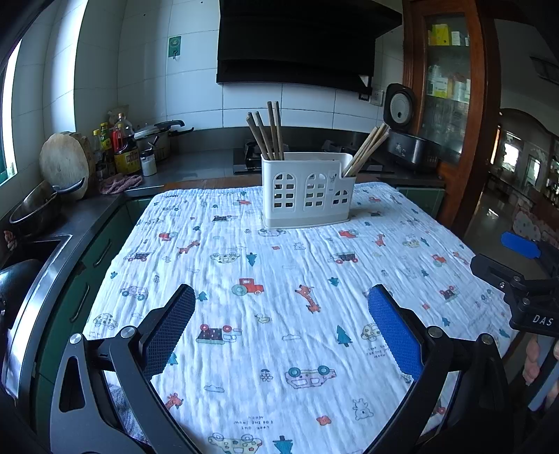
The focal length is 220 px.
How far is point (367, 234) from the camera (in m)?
0.439
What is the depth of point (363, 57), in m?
0.907
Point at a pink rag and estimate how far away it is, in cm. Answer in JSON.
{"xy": [117, 183], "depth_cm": 62.6}
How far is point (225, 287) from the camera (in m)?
0.304
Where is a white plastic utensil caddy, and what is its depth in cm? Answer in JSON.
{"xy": [305, 191], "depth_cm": 41.2}
